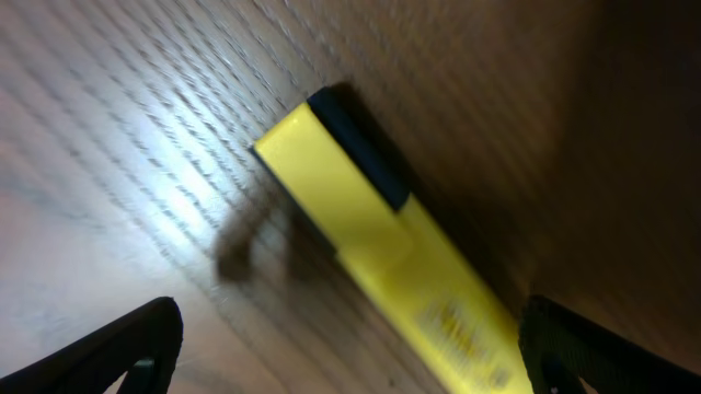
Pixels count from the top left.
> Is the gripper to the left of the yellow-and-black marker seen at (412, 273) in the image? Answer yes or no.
Yes.
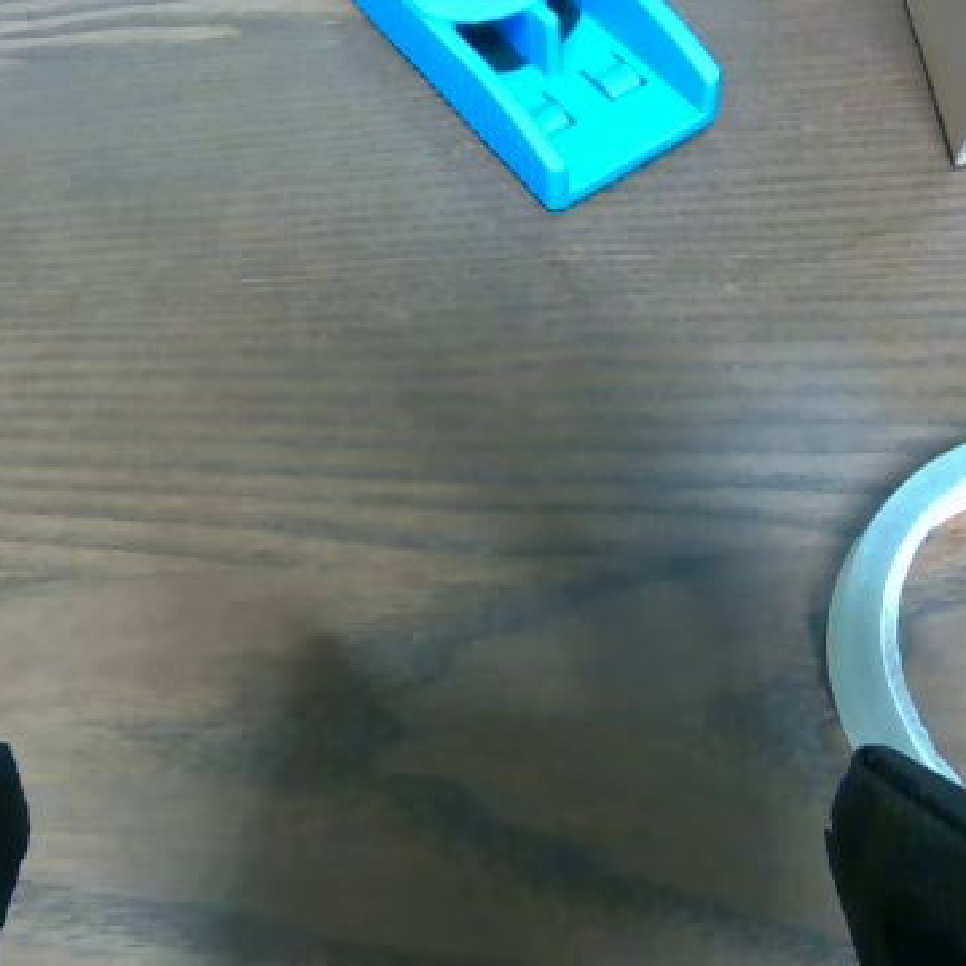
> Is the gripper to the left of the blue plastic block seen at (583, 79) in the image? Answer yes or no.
Yes.
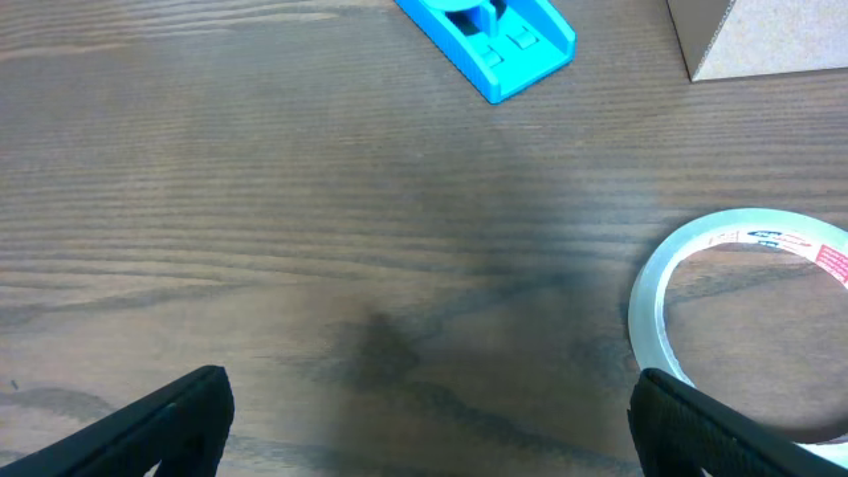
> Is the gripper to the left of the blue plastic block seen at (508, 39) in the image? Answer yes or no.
Yes.
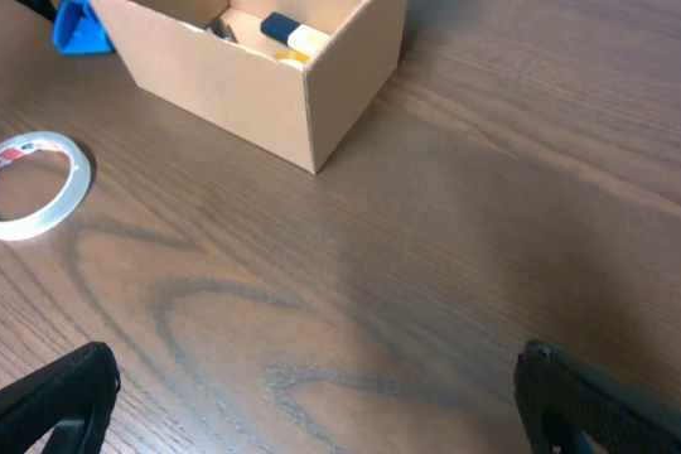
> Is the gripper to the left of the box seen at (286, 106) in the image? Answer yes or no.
No.
